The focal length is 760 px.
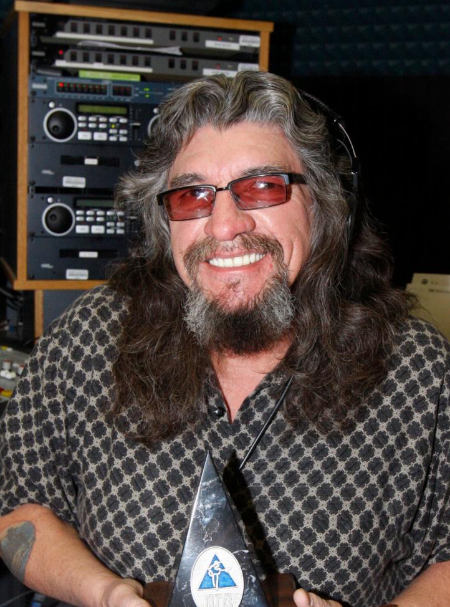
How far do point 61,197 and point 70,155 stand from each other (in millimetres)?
107

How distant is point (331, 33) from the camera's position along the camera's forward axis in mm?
2557

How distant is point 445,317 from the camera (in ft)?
5.89

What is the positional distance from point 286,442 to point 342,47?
70.1 inches

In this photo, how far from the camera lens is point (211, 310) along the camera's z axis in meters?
1.15

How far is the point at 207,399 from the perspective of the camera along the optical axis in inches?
45.5

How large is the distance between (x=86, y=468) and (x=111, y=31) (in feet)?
3.88

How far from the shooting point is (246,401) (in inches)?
45.0

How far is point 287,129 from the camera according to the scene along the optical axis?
1168 mm

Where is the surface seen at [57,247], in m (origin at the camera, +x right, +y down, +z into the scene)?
(-0.43, -0.14, 1.96)

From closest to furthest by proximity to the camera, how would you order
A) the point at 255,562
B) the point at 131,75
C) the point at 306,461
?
the point at 255,562
the point at 306,461
the point at 131,75

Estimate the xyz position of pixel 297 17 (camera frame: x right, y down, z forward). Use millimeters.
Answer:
(247, -970, 2614)

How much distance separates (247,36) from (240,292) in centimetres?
108

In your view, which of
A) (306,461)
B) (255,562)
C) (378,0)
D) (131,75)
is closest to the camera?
(255,562)

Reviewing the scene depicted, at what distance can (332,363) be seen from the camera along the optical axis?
1.19 meters

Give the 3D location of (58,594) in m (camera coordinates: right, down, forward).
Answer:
(-0.25, 0.43, 1.13)

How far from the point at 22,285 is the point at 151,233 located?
0.75 metres

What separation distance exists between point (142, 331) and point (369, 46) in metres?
1.65

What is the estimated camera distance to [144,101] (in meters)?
1.93

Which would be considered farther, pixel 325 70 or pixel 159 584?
pixel 325 70

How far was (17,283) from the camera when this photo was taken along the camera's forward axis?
6.37 feet

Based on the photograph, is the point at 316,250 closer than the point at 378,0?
Yes

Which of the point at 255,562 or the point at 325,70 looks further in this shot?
the point at 325,70
